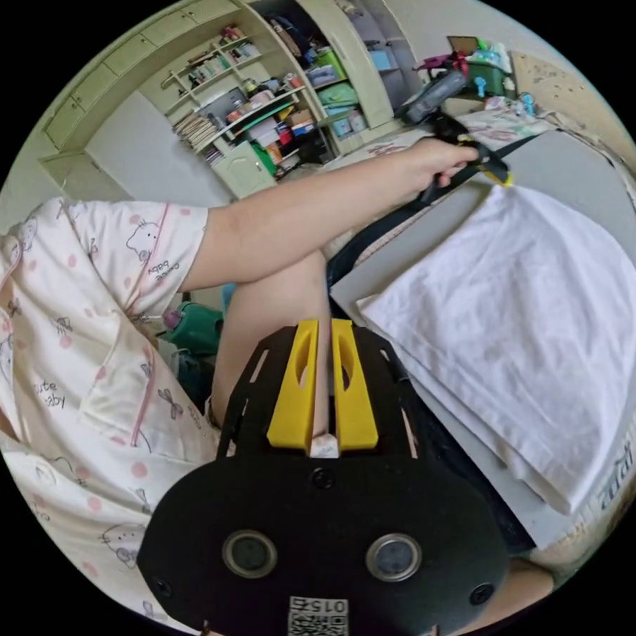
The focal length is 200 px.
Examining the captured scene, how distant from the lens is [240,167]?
1878mm

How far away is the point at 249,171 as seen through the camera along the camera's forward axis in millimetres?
1952

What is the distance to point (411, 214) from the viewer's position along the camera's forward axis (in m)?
0.385

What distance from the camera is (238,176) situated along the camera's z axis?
1.935m

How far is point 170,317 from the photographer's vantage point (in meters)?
1.176

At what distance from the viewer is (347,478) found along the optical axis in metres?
0.044
